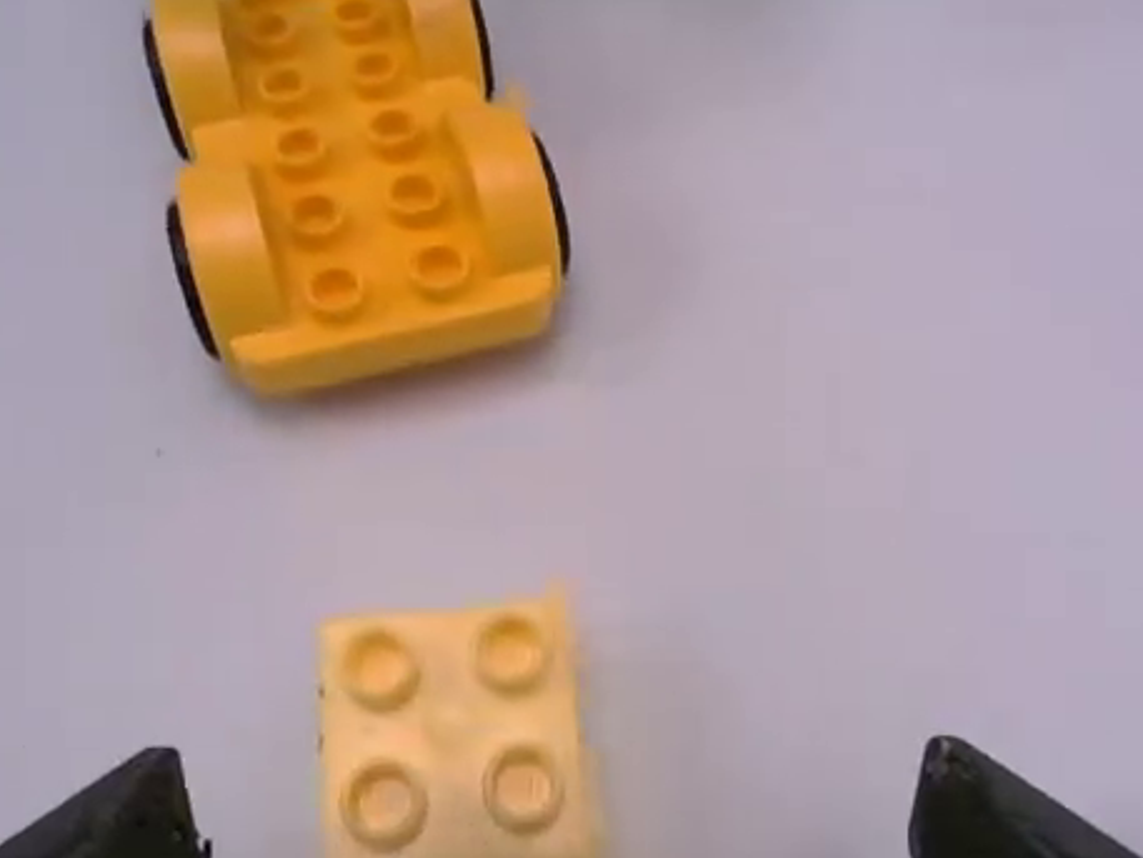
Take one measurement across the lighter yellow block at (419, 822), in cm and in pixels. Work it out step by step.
Physical size: about 3.1 cm
Edges: (323, 831), (597, 806)
Size in pixels = sqrt((597 - 323)^2 + (831 - 806)^2) = 275 px
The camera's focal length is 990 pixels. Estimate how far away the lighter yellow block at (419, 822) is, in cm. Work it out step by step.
Distance = focal length * physical size / size in pixels = 990 * 3.1 / 275 = 11.2 cm
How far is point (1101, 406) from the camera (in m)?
0.17
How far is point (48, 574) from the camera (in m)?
0.15
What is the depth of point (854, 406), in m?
0.17
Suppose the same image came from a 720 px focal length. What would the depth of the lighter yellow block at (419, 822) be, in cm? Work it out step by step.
Distance = focal length * physical size / size in pixels = 720 * 3.1 / 275 = 8.1 cm
